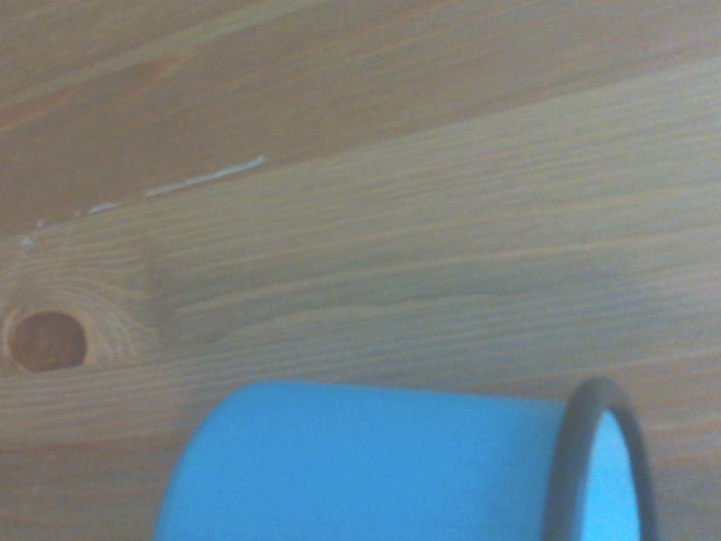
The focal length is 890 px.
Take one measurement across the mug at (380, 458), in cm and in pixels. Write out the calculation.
Physical span ≈ 10.3 cm
Endpoints: (180, 458), (646, 458)
Apparent span = 646 − 180 = 466 px
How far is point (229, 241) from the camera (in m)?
0.263
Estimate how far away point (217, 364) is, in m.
0.258
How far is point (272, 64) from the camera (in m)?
0.267
